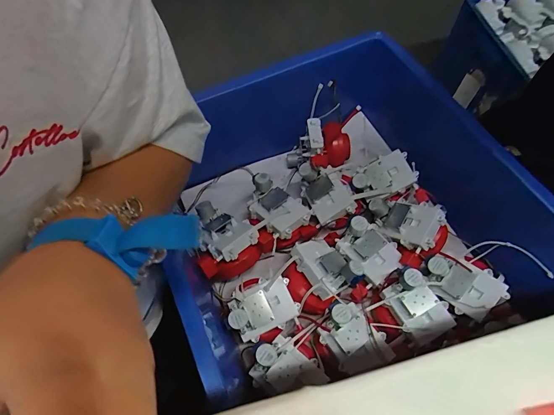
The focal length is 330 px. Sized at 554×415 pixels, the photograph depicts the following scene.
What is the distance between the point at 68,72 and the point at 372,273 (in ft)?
1.313

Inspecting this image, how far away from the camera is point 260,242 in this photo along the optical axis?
45.6cm

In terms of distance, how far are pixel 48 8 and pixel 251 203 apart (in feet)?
1.213

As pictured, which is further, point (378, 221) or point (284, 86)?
point (284, 86)

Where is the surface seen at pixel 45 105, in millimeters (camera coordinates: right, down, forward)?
(-121, -53, 172)

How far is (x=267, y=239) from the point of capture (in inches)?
18.53

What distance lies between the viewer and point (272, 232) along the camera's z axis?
48.4 cm

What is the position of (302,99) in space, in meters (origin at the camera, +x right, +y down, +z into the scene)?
(0.043, -0.182, 0.553)

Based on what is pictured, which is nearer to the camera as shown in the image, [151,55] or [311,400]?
[311,400]

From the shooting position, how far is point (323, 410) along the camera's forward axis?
0.137m

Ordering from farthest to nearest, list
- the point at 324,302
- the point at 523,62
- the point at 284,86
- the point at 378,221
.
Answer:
1. the point at 523,62
2. the point at 284,86
3. the point at 378,221
4. the point at 324,302

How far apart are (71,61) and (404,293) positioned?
41.0 centimetres

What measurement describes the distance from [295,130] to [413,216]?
25.1cm

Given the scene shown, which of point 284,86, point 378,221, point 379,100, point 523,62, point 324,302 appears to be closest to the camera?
point 324,302

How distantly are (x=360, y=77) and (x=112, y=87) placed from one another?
0.503 m

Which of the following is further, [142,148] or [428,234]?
[428,234]

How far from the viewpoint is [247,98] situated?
602 millimetres

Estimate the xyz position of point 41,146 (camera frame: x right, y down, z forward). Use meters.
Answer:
(-0.129, -0.033, 0.179)

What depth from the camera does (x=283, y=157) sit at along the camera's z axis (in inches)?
24.19

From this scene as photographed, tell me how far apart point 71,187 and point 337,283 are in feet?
1.082

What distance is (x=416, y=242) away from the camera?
1.513ft

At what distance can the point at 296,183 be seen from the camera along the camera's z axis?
1.950ft

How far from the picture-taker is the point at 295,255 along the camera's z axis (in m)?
0.462
